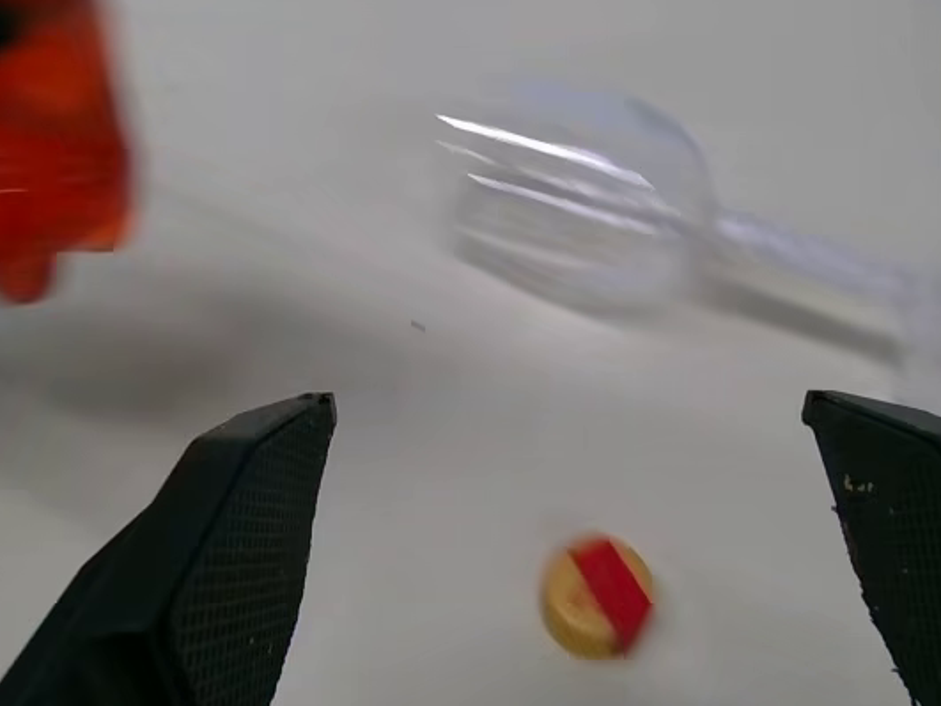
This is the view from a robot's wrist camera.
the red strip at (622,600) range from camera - 18.1 cm
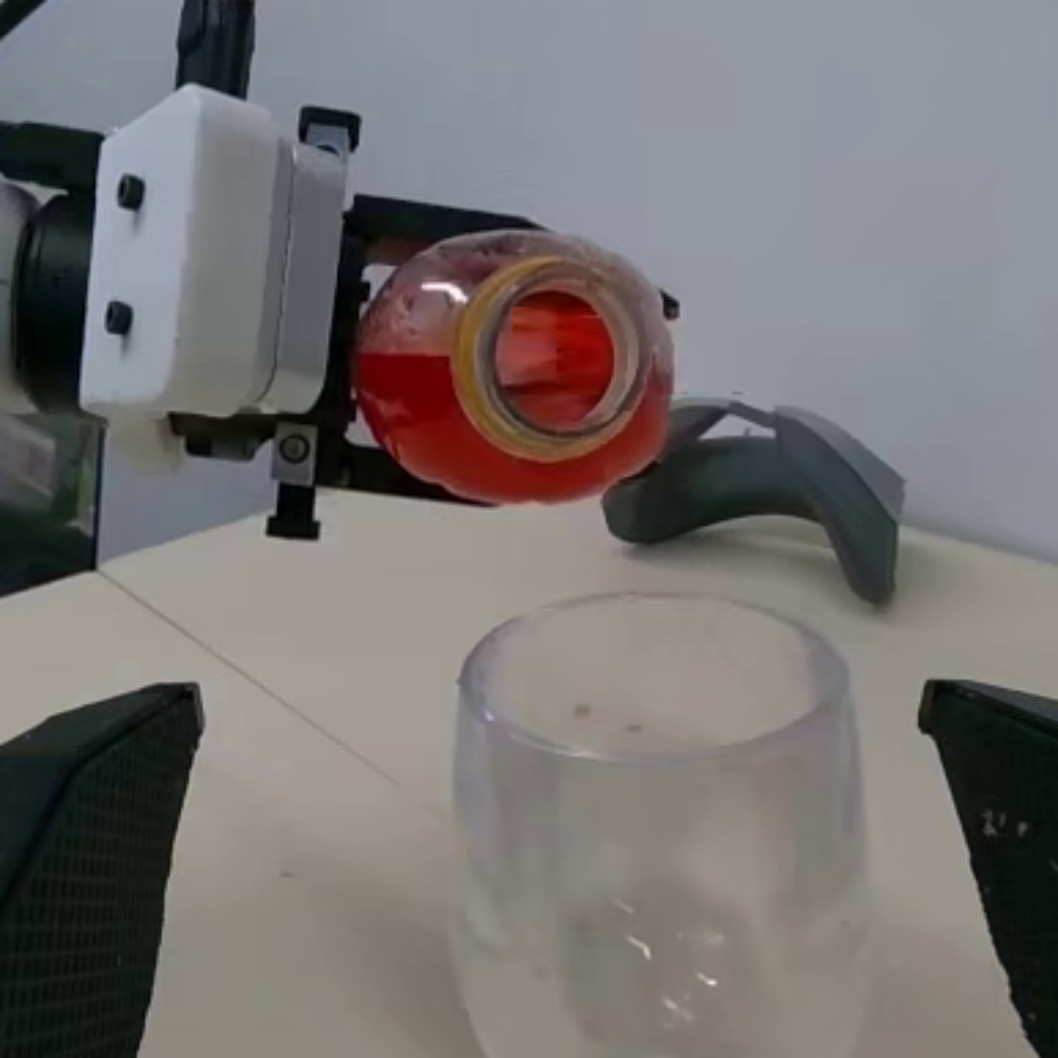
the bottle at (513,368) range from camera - 18.0 cm
